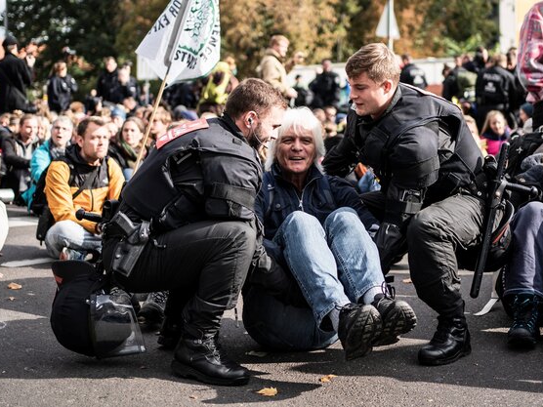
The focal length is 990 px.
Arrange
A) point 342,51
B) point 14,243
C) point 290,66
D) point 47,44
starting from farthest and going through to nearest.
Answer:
point 47,44
point 342,51
point 290,66
point 14,243

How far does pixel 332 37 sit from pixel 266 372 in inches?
1493

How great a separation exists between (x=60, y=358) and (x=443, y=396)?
6.73 ft

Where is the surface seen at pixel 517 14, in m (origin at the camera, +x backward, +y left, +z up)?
(-13.84, -3.47, 2.68)

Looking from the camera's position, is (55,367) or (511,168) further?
(511,168)

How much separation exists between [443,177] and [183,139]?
4.85ft

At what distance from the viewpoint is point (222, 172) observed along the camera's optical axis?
15.8 feet

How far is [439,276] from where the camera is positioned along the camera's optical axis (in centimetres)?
507

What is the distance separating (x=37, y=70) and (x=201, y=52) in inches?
1833

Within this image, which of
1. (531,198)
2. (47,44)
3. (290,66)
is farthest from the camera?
(47,44)

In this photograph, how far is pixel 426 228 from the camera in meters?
5.03

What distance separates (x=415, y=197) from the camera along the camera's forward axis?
515 cm

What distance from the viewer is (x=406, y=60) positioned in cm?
1931

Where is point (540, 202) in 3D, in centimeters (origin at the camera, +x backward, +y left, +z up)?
(-588, -162, 1)

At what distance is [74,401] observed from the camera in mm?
4520

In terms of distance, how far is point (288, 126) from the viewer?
18.8 ft

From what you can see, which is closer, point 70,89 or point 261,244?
point 261,244

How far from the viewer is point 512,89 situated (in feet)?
50.0

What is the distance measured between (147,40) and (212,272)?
5.38 m

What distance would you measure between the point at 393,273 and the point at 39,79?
163 feet

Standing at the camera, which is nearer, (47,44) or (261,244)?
(261,244)

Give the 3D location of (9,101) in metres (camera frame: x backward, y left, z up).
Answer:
(-17.92, 4.70, 1.82)

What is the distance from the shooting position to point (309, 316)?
17.5ft
